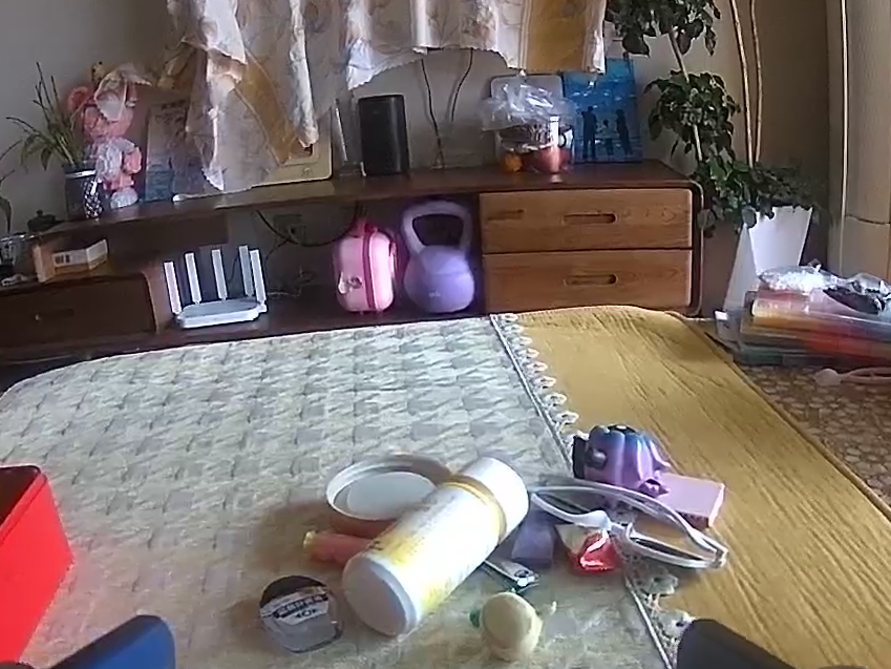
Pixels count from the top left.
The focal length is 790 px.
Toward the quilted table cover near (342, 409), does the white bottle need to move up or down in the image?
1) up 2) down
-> 1
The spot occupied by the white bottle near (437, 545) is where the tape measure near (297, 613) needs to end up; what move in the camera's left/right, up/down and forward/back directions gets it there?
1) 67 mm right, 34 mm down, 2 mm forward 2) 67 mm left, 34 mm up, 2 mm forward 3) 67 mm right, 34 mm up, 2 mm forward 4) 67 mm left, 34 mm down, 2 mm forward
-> 3
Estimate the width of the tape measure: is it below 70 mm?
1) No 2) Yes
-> 2
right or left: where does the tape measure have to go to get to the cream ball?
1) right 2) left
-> 1
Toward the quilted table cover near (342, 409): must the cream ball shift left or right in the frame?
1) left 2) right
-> 1
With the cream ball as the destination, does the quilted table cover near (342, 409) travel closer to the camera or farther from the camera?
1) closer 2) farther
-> 1
